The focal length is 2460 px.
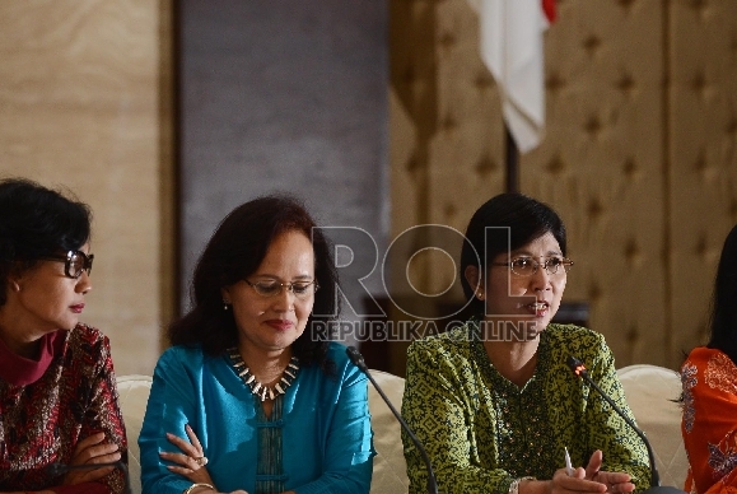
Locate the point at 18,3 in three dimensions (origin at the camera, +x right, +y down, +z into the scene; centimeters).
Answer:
(-111, -77, 787)

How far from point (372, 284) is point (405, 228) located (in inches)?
36.3

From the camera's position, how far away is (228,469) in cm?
449

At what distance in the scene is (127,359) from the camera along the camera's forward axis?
802 centimetres

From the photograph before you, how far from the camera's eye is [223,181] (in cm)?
797

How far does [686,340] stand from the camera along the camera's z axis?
32.0 feet

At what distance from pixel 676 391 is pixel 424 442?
5.15ft

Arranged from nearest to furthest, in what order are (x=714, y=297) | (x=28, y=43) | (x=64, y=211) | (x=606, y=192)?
(x=64, y=211) → (x=714, y=297) → (x=28, y=43) → (x=606, y=192)

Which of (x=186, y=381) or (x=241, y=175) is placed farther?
(x=241, y=175)

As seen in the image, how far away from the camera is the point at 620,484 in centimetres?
397

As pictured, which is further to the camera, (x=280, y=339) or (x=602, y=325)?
(x=602, y=325)

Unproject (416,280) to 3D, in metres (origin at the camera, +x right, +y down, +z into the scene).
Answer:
(0.18, 0.13, 9.23)

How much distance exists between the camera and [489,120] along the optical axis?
9.31 metres

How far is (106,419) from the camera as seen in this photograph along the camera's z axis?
14.0 feet

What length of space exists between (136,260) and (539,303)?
363 cm

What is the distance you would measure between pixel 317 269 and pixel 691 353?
84 centimetres

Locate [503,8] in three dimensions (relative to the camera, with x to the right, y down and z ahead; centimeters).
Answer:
(45, -79, 820)

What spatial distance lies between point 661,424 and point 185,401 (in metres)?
1.61

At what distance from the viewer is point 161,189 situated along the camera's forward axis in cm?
811

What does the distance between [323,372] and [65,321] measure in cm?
65

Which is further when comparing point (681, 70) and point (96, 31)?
point (681, 70)

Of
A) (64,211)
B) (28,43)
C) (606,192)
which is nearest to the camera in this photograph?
(64,211)

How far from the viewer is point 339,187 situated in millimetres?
8149
